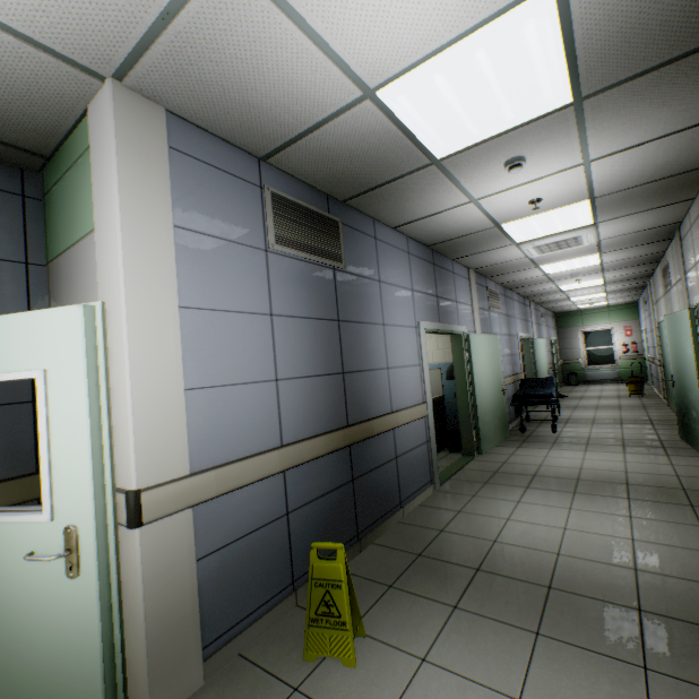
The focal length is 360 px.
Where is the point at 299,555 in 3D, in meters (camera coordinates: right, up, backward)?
(-0.37, -1.53, -2.69)

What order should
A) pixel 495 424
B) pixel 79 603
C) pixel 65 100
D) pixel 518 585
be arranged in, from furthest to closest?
pixel 495 424, pixel 518 585, pixel 65 100, pixel 79 603

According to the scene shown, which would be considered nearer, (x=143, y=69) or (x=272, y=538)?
(x=143, y=69)

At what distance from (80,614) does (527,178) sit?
14.3 ft

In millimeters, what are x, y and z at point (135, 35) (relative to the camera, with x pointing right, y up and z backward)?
(-998, 1461, -1700)

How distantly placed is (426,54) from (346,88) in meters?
0.47

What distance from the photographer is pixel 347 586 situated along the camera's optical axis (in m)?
2.11

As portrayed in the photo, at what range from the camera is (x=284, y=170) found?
2.92 m

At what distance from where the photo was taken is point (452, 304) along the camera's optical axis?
19.3ft

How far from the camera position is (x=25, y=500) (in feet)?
7.90

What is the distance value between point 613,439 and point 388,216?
18.6 ft

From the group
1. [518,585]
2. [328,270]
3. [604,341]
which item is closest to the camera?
[518,585]

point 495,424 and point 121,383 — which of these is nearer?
point 121,383

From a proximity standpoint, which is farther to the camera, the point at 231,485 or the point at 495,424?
the point at 495,424

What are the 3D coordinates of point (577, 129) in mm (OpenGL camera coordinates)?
(1726, 1664, -2730)

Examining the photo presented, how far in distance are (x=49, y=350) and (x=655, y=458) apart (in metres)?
6.81

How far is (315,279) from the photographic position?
3.16 m

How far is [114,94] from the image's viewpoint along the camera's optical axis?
1.94 metres

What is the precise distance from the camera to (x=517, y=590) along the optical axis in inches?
99.3

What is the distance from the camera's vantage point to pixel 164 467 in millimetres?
1947

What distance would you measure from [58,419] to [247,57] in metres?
1.98

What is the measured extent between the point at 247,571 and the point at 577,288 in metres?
11.0

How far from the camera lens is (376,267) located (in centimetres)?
402
